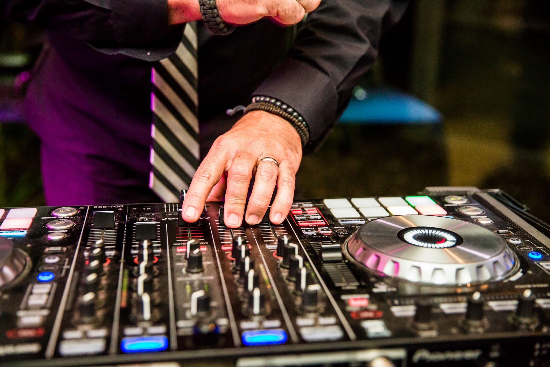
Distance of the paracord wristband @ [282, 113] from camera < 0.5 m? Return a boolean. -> false
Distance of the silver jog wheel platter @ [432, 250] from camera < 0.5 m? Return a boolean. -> false
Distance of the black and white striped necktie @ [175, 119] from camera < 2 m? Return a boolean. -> true
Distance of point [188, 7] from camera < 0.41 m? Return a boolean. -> false
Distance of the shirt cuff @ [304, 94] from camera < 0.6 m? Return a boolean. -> false
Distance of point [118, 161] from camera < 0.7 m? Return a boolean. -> false
